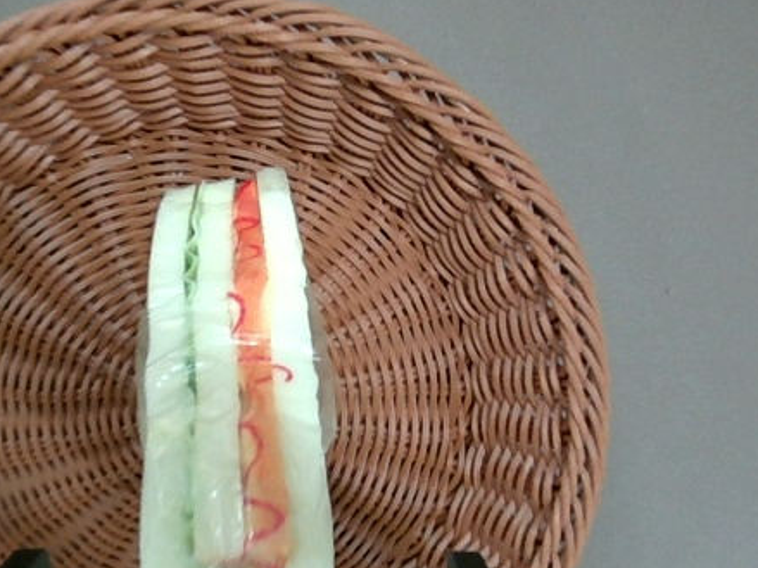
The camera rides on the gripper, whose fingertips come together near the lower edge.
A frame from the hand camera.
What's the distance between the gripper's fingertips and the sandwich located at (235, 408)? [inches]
1.6

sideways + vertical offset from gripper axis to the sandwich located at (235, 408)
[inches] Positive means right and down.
(-0.2, -1.3)

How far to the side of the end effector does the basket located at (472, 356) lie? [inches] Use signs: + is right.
3.2

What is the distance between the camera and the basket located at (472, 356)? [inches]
10.7

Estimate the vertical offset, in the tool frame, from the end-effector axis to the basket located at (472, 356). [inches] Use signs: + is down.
-1.2

